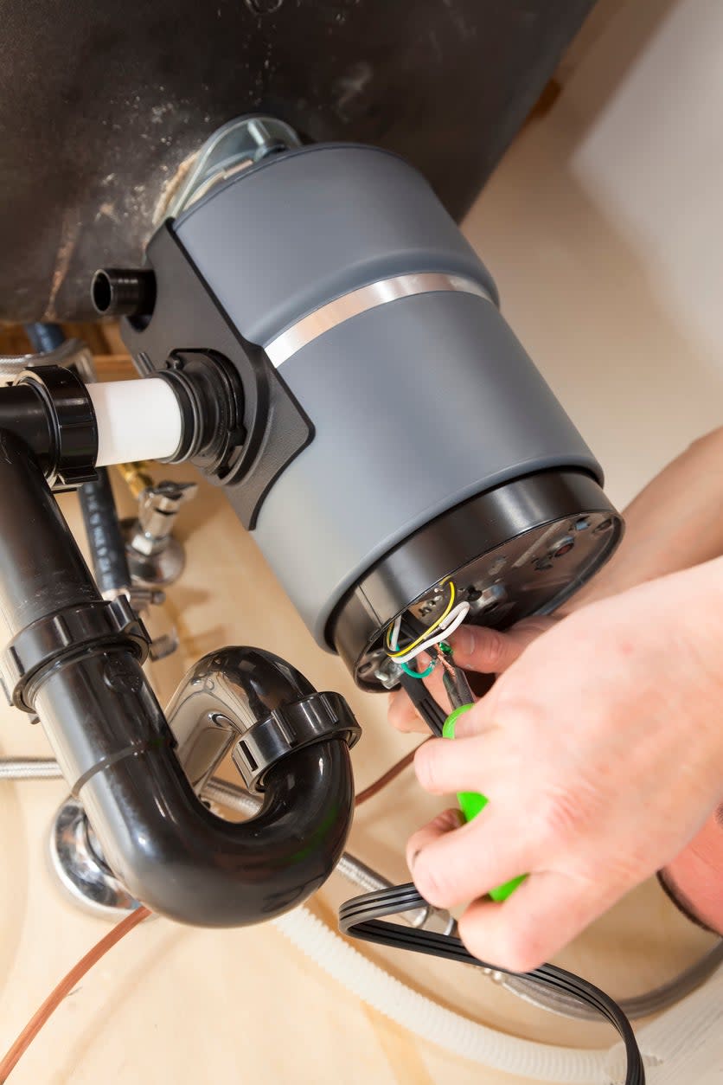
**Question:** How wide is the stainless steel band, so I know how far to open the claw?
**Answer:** 0.5 inches.

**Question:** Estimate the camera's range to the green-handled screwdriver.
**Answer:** 24.1 inches.

